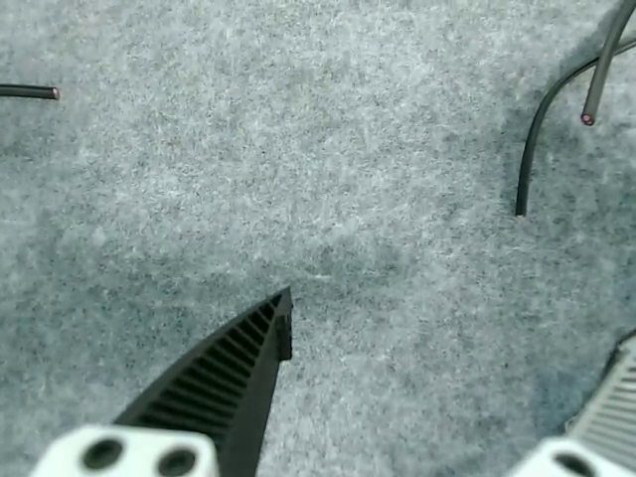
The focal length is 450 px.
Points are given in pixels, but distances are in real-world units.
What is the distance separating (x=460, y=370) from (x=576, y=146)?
0.10 m

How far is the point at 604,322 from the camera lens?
0.17 metres

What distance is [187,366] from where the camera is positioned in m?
0.10

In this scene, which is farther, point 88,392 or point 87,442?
point 88,392

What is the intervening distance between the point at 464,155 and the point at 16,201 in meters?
0.18

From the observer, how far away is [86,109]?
7.49 inches

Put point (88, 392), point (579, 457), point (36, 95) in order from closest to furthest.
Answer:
point (579, 457)
point (88, 392)
point (36, 95)

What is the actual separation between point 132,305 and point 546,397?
0.16 metres

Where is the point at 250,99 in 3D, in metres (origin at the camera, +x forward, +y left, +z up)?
(0.188, 0.028, 0.058)

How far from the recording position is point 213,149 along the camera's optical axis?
0.18 metres

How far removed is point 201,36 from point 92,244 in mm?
99

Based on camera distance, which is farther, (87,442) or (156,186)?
(156,186)

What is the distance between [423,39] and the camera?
191 millimetres

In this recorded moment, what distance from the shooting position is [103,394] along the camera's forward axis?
0.17m

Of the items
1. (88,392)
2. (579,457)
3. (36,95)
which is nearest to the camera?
(579,457)

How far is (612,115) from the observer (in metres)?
0.18

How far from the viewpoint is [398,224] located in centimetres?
17.5

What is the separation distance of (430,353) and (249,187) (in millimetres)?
95

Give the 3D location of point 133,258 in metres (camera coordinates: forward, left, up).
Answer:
(0.177, 0.072, -0.008)

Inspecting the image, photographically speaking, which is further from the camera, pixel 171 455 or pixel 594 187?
pixel 594 187

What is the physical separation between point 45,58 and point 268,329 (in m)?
0.17

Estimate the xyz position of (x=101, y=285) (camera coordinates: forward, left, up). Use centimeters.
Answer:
(17.5, 8.4, -1.8)

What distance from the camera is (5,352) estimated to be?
17.1 cm
